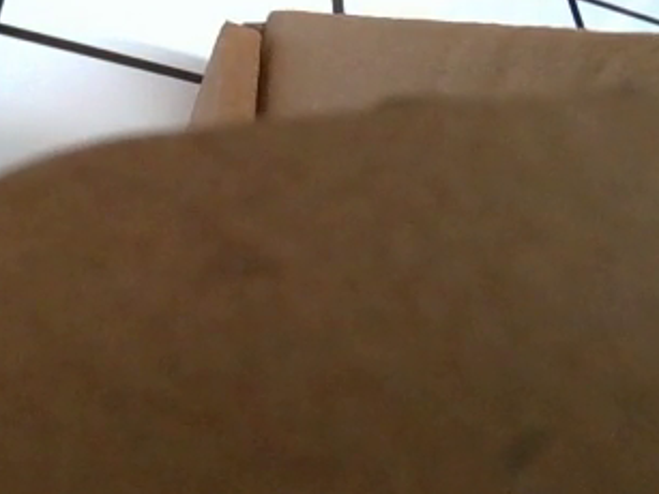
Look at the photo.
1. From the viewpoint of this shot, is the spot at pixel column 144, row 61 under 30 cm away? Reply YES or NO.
YES
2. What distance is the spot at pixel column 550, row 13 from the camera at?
32.0 cm
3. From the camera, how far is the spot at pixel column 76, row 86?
21.0 cm
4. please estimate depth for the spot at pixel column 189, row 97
22.3 cm
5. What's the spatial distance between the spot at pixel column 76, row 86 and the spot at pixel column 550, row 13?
18.8 cm
